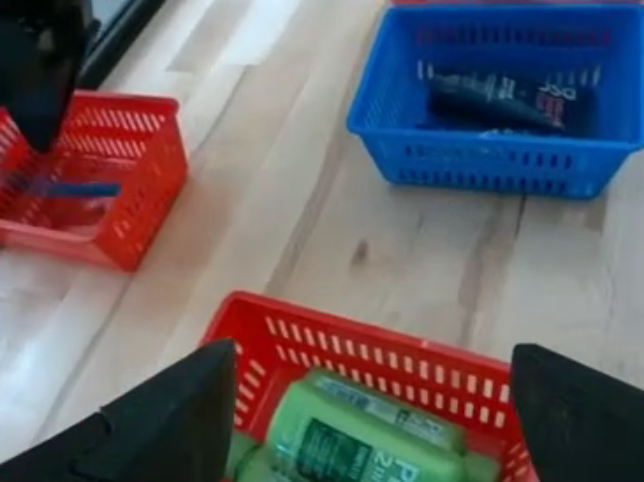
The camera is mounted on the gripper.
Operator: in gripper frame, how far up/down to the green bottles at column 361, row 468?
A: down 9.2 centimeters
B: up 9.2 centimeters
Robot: A
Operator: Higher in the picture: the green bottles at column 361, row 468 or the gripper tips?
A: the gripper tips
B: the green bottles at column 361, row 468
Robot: A
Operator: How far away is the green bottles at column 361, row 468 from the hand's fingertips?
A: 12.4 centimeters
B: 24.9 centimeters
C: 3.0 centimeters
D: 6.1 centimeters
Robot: A
